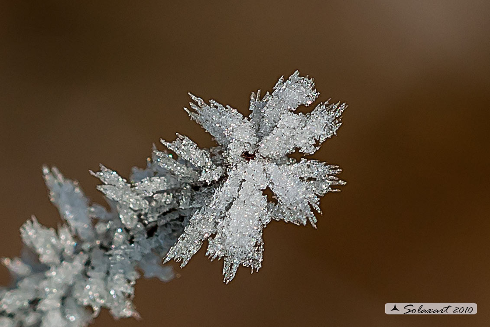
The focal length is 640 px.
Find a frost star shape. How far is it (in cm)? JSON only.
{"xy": [256, 171], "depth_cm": 4.2}
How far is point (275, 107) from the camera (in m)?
0.04
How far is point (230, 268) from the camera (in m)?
0.04
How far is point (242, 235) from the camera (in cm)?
4.1
